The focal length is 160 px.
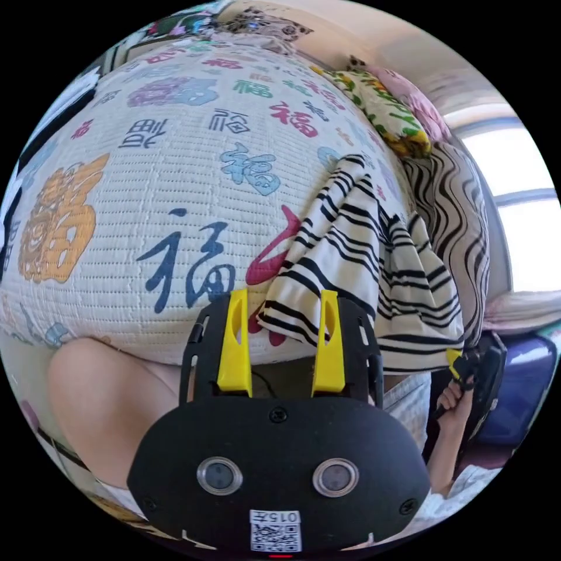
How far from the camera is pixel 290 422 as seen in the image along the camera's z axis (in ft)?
0.143

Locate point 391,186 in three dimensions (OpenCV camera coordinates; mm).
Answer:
(432, -403, 500)

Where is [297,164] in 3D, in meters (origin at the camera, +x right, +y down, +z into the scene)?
(0.023, -0.215, 0.241)

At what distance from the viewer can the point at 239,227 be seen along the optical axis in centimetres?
18.0

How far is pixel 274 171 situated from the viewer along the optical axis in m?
0.215

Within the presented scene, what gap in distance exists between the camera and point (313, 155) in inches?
10.57

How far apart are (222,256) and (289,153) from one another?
232mm

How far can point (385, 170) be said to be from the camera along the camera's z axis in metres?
0.499

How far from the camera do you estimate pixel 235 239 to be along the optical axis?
0.177 meters

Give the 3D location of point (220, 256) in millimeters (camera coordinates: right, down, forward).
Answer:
(-69, -32, 167)

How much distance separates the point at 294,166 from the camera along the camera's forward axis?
0.238 metres

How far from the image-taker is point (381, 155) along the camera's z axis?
523mm

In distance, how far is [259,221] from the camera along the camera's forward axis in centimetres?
18.9
